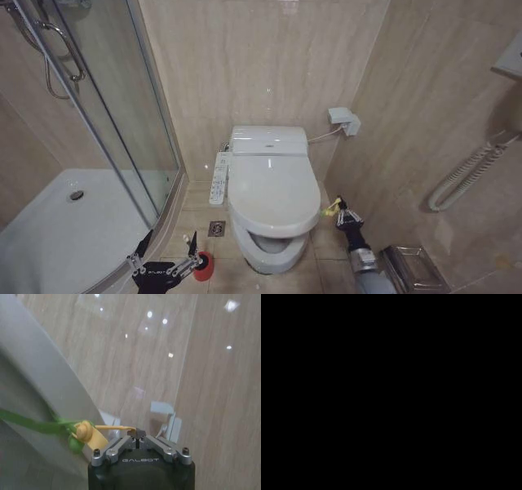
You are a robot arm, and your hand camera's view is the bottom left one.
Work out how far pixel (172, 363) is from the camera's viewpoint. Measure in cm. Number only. 74.9
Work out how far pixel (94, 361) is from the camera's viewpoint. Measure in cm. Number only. 74.8
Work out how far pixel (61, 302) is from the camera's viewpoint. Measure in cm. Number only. 75.2
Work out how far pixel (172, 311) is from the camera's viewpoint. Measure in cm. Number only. 76.1
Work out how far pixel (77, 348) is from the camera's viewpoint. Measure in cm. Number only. 75.0
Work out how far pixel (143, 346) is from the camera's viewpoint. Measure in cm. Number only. 75.2
